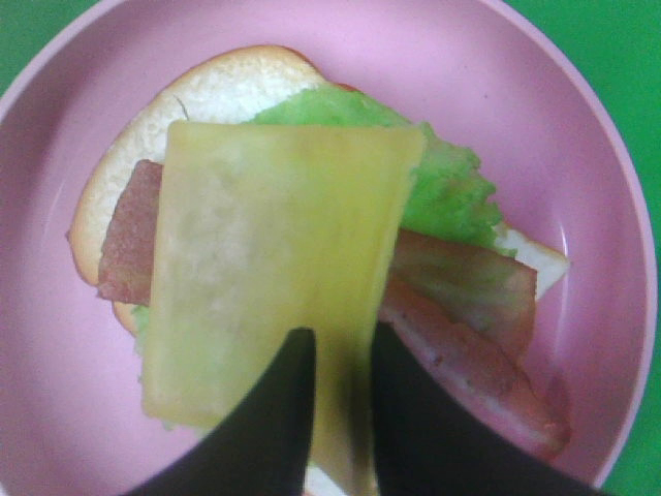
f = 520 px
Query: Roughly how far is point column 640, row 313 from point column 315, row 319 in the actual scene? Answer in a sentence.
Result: It's about 10.5 cm.
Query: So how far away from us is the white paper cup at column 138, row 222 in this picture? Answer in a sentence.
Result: I can't tell, because I don't see any white paper cup.
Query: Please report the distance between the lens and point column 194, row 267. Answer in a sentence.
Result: It's about 12.8 cm away.
